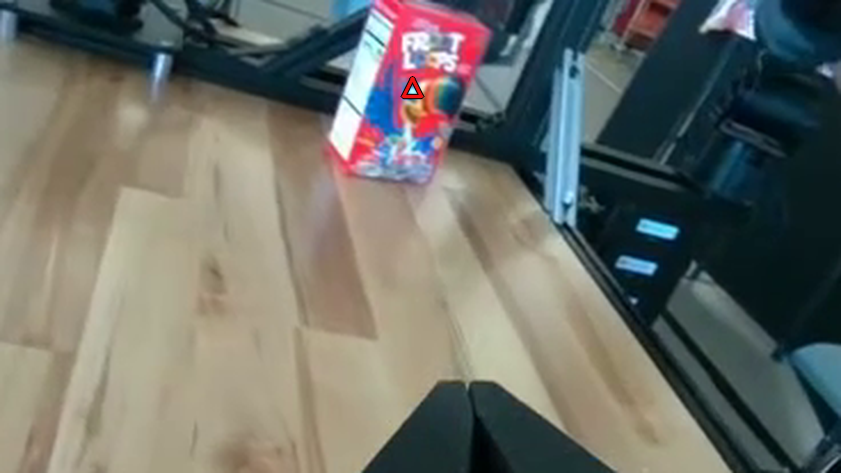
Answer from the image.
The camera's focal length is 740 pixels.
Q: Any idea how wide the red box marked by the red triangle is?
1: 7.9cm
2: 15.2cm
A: 1
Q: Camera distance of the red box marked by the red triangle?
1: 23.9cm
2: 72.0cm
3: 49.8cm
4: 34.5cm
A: 3
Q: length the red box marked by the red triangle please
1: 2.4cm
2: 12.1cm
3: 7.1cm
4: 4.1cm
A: 2
